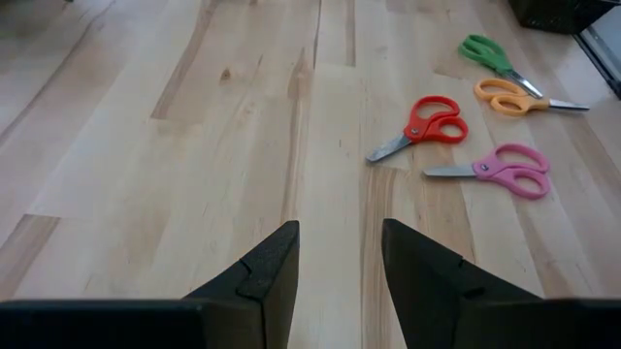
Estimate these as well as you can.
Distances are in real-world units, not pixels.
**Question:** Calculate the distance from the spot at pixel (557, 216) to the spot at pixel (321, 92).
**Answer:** ~22.7 cm

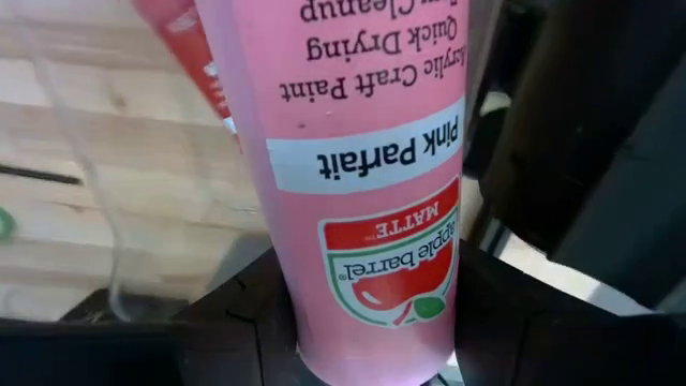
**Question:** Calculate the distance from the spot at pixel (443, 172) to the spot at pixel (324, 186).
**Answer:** ~2.3 cm

